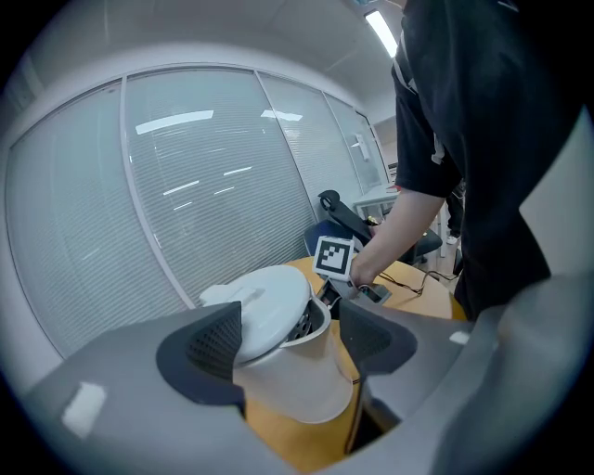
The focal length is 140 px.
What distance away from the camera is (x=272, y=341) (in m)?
0.08

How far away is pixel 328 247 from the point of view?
9.39 inches

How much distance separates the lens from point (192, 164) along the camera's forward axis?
2.079 feet

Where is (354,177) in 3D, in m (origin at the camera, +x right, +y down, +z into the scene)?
(0.788, -0.798, 1.760)

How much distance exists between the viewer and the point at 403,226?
0.22m

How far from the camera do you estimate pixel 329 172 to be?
55.02 inches

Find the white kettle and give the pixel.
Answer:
[295,381]

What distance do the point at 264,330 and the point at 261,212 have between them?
87.4cm

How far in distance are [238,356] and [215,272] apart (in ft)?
2.58

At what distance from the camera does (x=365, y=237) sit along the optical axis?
37.49 inches

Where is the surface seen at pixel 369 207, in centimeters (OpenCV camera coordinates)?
(103.8, -40.2, 183.1)

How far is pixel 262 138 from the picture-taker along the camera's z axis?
0.91 meters

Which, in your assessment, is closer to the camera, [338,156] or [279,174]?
[279,174]

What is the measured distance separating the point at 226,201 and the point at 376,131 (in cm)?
439.4

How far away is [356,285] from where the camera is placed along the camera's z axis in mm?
238

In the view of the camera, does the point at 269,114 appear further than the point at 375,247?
Yes

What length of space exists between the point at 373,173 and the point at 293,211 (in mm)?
2142

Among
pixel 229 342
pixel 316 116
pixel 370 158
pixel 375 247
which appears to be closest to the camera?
pixel 229 342
